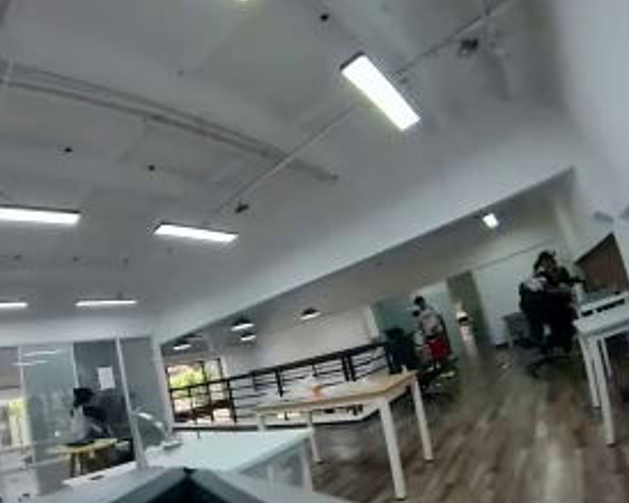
Operator: In this picture, how far from the camera is the point at (24, 187)?
Robot: ~3.02 meters
Operator: Tell me how much more distant the point at (159, 196) is than the point at (180, 148).
Robot: ~0.77 meters
Operator: how far apart the point at (180, 148) and the point at (24, 187)
Robot: ~1.91 meters
